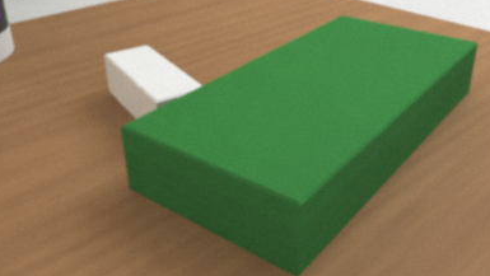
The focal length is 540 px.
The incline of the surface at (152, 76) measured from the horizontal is 0°.
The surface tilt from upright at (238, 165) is 90°.
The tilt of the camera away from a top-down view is 60°.
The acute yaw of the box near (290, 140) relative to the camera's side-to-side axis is 52°.
